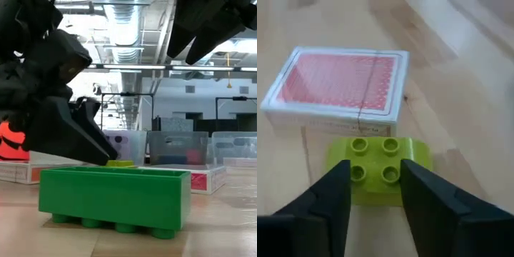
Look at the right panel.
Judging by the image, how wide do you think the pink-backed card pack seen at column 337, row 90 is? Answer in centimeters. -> I'd say 9.2 cm.
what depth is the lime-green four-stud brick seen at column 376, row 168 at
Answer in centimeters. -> Close to 11.4 cm.
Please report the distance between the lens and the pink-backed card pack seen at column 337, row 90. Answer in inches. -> It's 6.1 in away.
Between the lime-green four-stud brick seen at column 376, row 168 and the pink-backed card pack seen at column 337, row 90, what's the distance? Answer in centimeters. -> Estimated: 6.5 cm.
